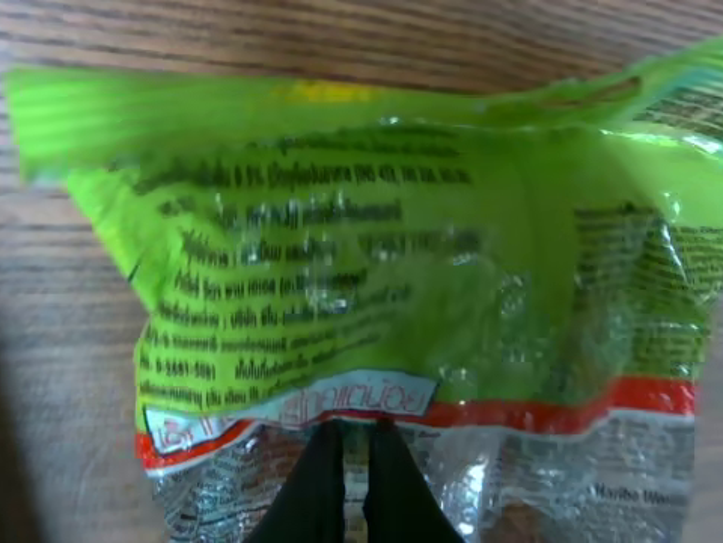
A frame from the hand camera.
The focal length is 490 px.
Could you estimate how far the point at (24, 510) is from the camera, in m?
0.098 m
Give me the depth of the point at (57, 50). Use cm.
7.8 cm
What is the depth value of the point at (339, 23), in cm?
9.0 cm
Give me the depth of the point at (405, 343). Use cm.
8.2 cm
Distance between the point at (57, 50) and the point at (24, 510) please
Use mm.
89 mm
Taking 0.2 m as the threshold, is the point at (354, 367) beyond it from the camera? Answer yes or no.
no
